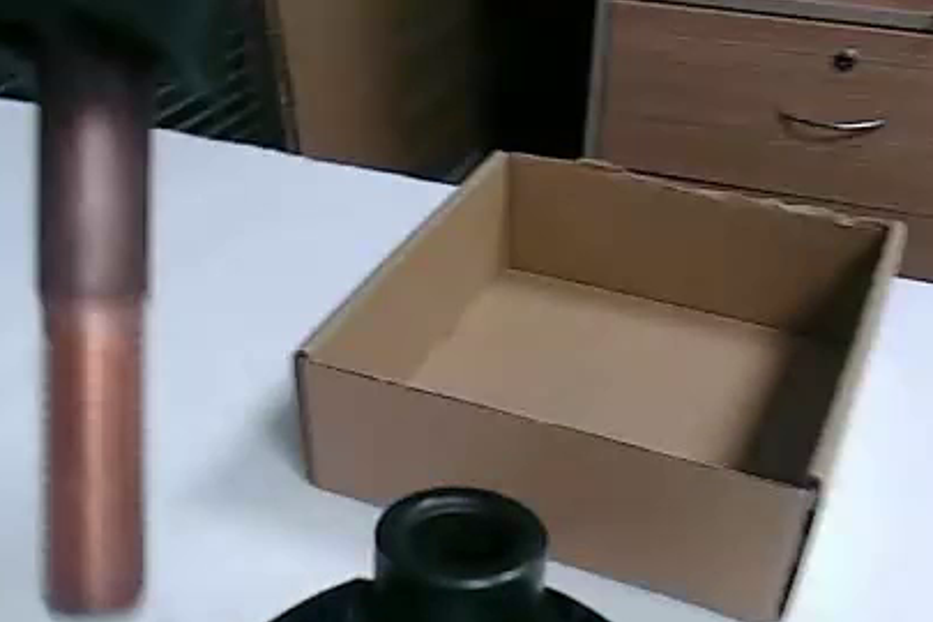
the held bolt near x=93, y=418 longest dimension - 2 inches
